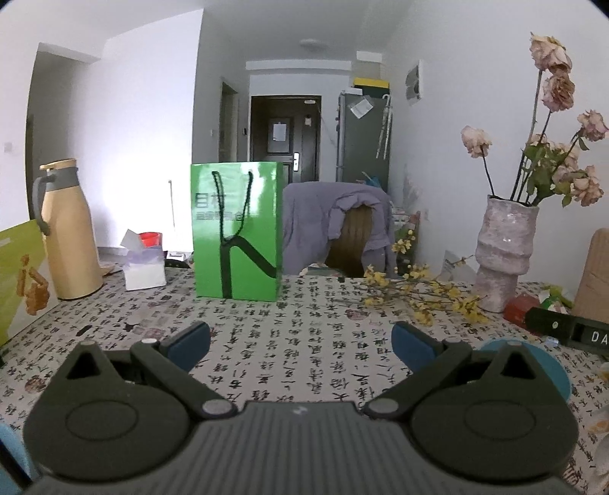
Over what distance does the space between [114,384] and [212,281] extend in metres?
0.543

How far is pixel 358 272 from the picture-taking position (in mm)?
1227

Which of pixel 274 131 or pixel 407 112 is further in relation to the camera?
pixel 274 131

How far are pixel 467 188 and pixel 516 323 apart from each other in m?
1.097

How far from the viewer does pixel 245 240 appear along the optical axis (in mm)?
554

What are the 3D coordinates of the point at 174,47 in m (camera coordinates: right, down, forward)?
(-1.371, -2.221, 2.230)

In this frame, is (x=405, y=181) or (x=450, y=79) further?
(x=405, y=181)

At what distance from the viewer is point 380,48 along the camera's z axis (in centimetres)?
298.7

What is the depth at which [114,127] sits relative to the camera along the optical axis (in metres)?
2.528

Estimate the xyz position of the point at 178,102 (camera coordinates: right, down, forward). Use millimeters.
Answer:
(-1271, -1557, 2450)

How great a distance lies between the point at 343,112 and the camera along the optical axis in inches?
113.75

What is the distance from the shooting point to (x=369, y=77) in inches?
131.47

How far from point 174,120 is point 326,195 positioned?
221.7 centimetres

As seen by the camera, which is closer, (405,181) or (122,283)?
(122,283)

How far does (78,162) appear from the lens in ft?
8.734

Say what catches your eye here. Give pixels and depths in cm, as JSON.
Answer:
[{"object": "tan thermos", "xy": [69, 232], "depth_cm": 47.9}, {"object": "green paper bag", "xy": [238, 230], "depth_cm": 54.9}]

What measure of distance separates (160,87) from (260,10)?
4.626 ft

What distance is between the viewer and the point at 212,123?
3.076 metres
